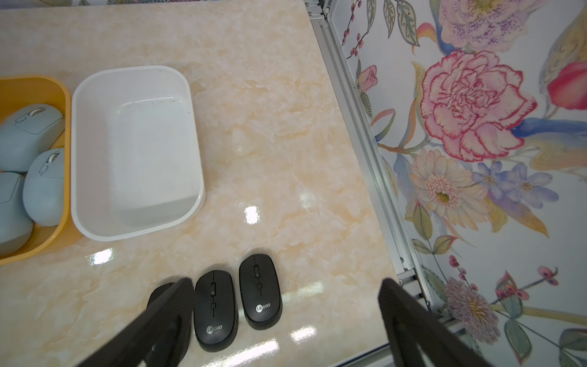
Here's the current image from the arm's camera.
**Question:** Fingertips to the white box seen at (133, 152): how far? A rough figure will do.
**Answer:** Roughly 38 cm.

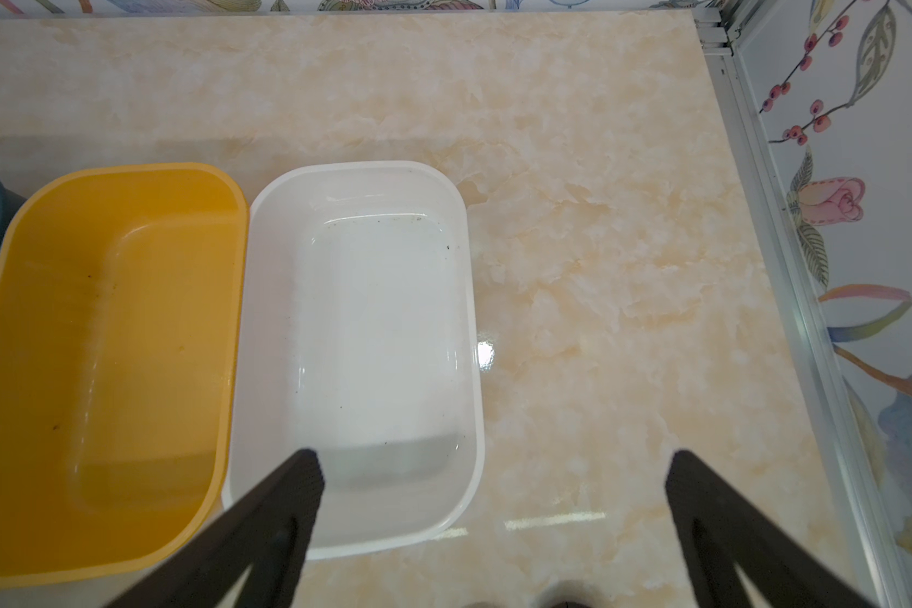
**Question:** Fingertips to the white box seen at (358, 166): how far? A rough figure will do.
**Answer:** Roughly 25 cm.

